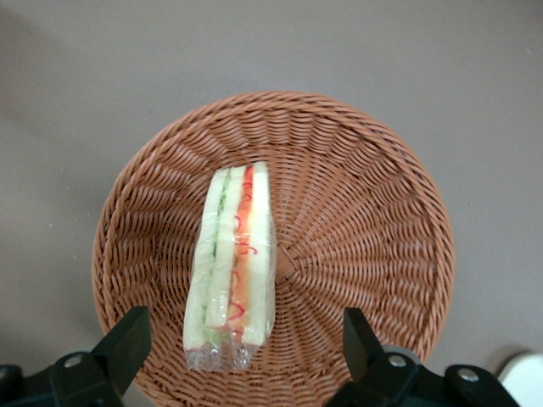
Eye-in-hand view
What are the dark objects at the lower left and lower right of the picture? Black gripper fingers
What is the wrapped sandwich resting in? The wrapped sandwich is resting in a round woven basket.
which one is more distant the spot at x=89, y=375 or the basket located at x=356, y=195 basket located at x=356, y=195
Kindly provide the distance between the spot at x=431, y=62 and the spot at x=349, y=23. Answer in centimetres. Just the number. 8.6
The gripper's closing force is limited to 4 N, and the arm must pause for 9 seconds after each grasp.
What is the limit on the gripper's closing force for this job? The gripper's closing force is limited to 4 N.
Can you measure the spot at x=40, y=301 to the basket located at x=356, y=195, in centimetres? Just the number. 31.1
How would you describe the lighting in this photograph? Soft, diffuse and somewhat dim
